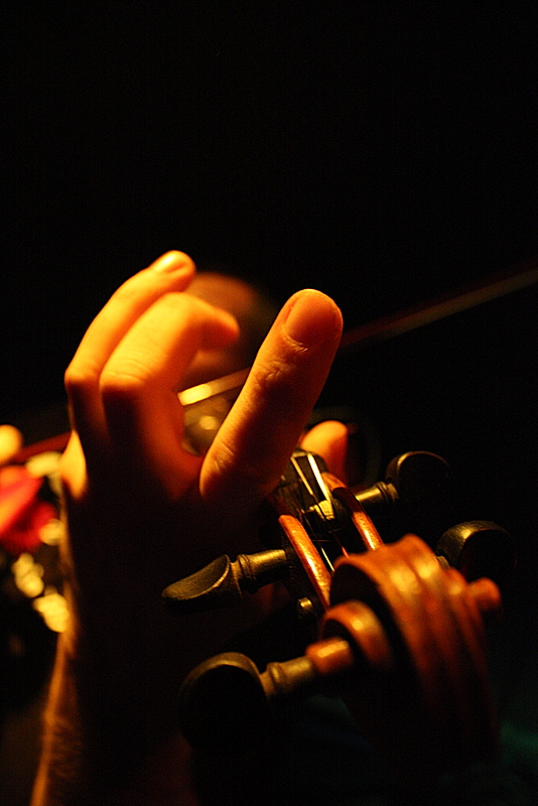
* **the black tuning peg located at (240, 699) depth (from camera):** 13.3 centimetres
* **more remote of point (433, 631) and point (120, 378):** point (120, 378)
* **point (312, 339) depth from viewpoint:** 16.6 centimetres
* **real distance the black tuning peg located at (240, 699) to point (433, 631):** 4.7 centimetres
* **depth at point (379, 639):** 12.3 centimetres
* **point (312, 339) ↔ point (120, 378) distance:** 6.6 centimetres
